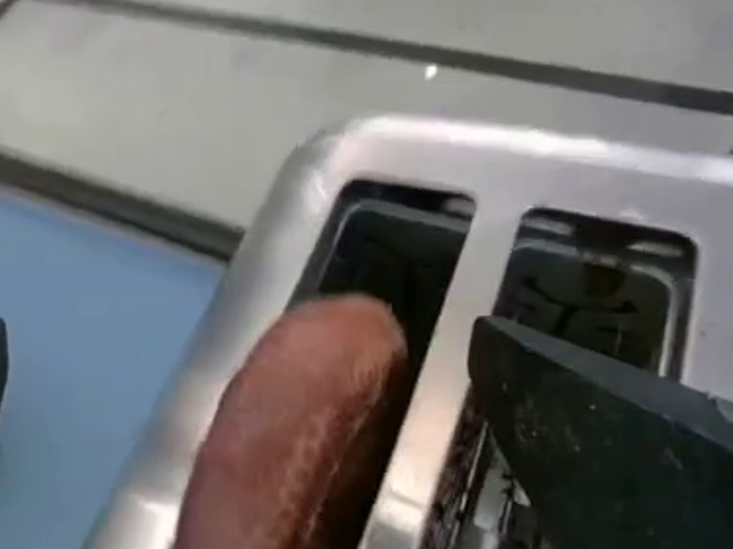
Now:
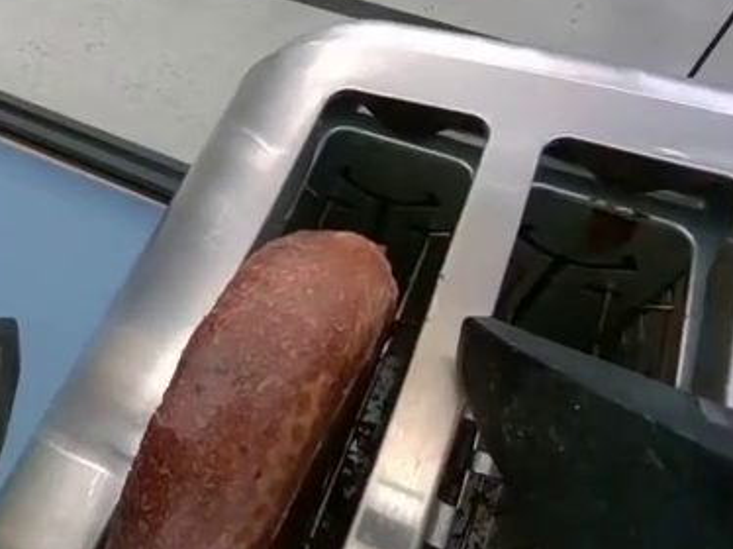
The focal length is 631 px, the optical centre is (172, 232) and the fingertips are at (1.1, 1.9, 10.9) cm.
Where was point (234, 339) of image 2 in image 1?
[258, 384]
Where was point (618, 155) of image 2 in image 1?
[584, 219]
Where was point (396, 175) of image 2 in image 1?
[413, 241]
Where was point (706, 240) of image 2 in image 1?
[681, 283]
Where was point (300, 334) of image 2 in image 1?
[306, 378]
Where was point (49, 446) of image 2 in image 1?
[129, 496]
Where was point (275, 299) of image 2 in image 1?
[287, 352]
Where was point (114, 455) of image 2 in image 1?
[175, 495]
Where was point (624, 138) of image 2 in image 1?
[590, 203]
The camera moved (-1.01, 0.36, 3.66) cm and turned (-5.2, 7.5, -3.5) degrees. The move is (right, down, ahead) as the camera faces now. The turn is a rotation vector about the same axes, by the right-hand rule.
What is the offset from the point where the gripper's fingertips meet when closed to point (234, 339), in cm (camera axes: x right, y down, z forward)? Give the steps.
Match in image 1: (258, 384)
Lens distortion: small
Without the rotation = (258, 384) rotated by (5.2, -7.5, 3.5) degrees = (167, 326)
Parallax in x = 167 - 234 = -67 px
Pixels from centre = 167 - 172 = -5 px
Depth = (focal length * move right - pixels from centre * move ahead) / parallax = (631 * (-1.01) - (-5) * 3.66) / (-67) = (-637.31 - (-18.3)) / (-67) = -619.01 / (-67) = 9.2 cm
Right of the camera = (x - centre x) * depth / focal length = (234 - 172) * 9.2 / 631 = 0.9 cm
Down from the camera = (y - centre y) * depth / focal length = (339 - 232) * 9.2 / 631 = 1.6 cm
Offset = (right, down, depth) - fingertips = (0.9, 1.6, 9.2) - (1.1, 1.9, 10.9) = (-0.2, -0.3, -1.7) cm
If I closed now, would that point be between the fingertips? yes
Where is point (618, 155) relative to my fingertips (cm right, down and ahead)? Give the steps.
Match in image 1: (584, 219)
Lens distortion: small
Without the rotation = (584, 219) rotated by (5.2, -7.5, 3.5) degrees = (478, 186)
Parallax in x = 478 - 618 = -140 px
Pixels from centre = 478 - 172 = 306 px
Depth = (focal length * move right - pixels from centre * move ahead) / parallax = (631 * (-1.01) - 306 * 3.66) / (-140) = (-637.31 - 1119.96) / (-140) = -1757.27 / (-140) = 12.6 cm
Right of the camera = (x - centre x) * depth / focal length = (618 - 172) * 12.6 / 631 = 8.9 cm
Down from the camera = (y - centre y) * depth / focal length = (155 - 232) * 12.6 / 631 = -1.5 cm
Offset = (right, down, depth) - fingertips = (8.9, -1.5, 12.6) - (1.1, 1.9, 10.9) = (7.8, -3.4, 1.7) cm
If I closed now, would that point be between the fingertips? no
